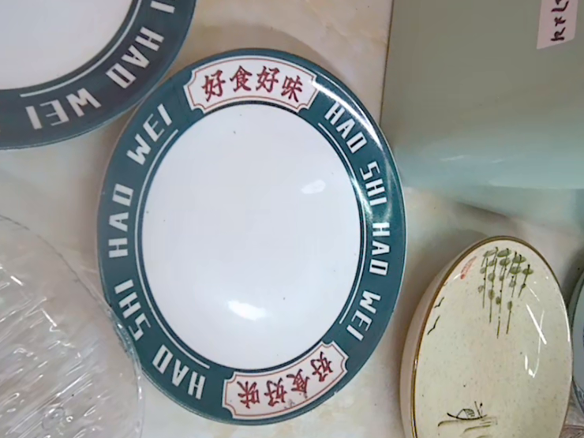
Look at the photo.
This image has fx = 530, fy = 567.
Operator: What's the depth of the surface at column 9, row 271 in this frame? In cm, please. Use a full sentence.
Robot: In camera coordinates, the surface at column 9, row 271 has a depth of 23.2 cm.
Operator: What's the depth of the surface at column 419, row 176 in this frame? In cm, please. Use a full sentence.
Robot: In camera coordinates, the surface at column 419, row 176 has a depth of 32.3 cm.
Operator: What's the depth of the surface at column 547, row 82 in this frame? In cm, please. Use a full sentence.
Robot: In camera coordinates, the surface at column 547, row 82 has a depth of 22.5 cm.
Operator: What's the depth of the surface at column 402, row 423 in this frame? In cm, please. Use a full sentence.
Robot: In camera coordinates, the surface at column 402, row 423 has a depth of 34.7 cm.
